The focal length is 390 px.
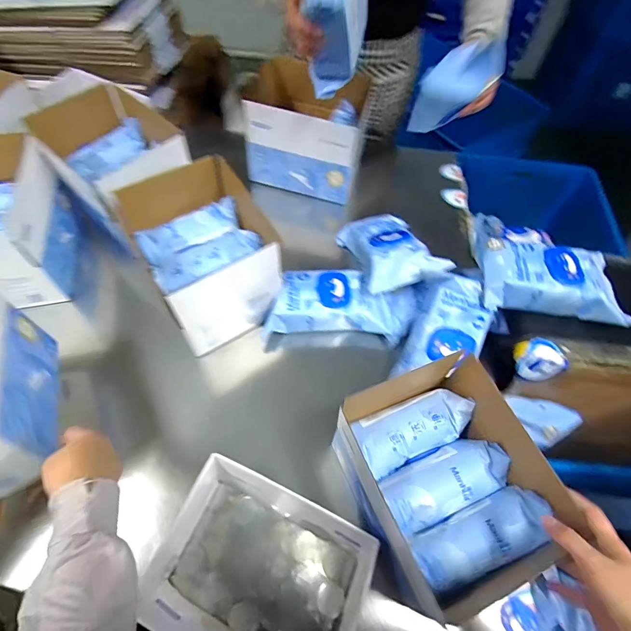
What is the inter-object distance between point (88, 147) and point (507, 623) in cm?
113.5

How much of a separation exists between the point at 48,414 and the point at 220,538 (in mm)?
300

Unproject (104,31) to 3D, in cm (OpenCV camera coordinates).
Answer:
(-52.0, -70.1, 95.1)

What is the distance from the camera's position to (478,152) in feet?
5.616

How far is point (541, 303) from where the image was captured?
64.8 centimetres

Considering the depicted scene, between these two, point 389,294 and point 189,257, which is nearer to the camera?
point 189,257

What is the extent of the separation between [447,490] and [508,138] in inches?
61.38

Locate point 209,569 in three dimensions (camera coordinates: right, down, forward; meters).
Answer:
(-0.150, 0.359, 0.545)

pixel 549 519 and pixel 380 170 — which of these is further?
pixel 380 170

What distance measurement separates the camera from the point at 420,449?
55.3 centimetres

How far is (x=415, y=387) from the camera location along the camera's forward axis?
0.558 m

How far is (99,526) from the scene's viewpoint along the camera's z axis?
366 mm

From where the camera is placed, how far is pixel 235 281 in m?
0.636

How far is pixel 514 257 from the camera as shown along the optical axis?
644 mm

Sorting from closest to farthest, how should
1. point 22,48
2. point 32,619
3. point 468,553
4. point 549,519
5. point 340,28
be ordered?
1. point 32,619
2. point 549,519
3. point 468,553
4. point 340,28
5. point 22,48

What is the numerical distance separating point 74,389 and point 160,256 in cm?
30.0

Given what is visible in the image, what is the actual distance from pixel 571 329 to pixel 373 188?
64.4 centimetres

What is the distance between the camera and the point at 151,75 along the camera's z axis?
1021mm

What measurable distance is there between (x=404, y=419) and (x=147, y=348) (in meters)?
0.541

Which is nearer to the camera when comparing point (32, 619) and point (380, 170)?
point (32, 619)

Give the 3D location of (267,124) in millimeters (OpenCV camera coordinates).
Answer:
(-102, -406, 817)

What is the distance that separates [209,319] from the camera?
66.2cm

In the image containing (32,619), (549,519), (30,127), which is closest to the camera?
(32,619)
